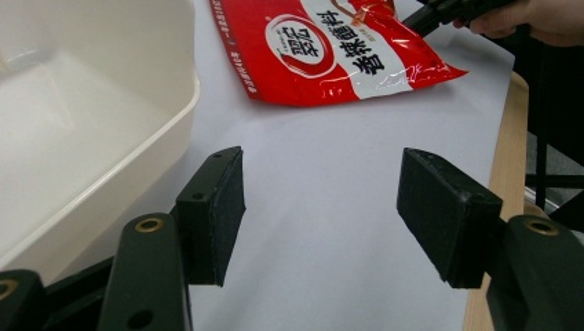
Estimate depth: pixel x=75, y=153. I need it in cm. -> 17.3 cm from the camera.
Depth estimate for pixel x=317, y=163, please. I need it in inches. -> The camera is 8.4 in from pixel x=317, y=163.
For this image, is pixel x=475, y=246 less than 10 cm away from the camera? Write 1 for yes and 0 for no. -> 1
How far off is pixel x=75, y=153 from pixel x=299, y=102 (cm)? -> roughly 15.3 cm
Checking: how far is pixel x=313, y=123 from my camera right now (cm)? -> About 23.4 cm from the camera.
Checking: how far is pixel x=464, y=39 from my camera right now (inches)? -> Somewhere near 14.5 in.
